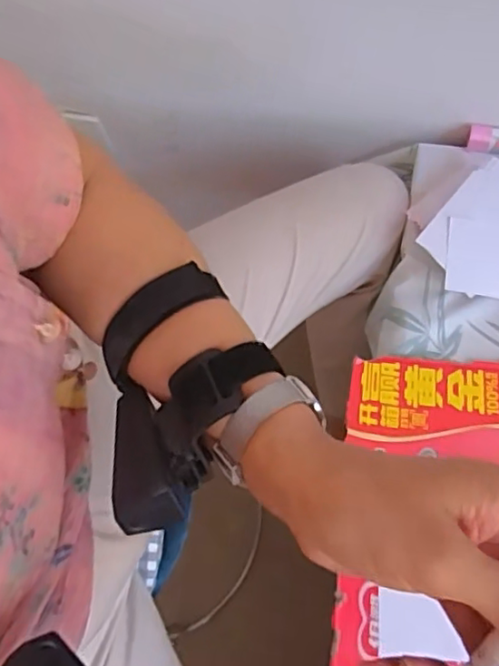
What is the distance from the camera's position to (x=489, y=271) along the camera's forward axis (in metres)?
0.58

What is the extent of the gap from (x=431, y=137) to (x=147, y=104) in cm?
34.7

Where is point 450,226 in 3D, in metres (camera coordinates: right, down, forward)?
(0.211, -0.116, 0.597)

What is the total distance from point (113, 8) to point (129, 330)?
0.43m

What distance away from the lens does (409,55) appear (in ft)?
1.85

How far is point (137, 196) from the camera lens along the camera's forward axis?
0.35m

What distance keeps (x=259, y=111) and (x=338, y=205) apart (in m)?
0.18

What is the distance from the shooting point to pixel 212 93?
68.8 cm

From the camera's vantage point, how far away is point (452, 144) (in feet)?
2.19

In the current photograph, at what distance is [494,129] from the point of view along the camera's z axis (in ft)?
2.07

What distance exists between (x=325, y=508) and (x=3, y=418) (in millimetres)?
141

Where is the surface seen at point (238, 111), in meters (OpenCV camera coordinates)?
(-0.010, -0.278, 0.712)

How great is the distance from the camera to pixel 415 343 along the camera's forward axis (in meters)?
0.59

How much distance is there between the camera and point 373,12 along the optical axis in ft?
1.70

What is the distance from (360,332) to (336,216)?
160mm

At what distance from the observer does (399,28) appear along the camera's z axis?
0.53 m

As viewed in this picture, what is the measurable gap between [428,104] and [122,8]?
33.7 centimetres

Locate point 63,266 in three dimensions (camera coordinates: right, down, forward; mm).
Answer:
(-100, -41, 341)
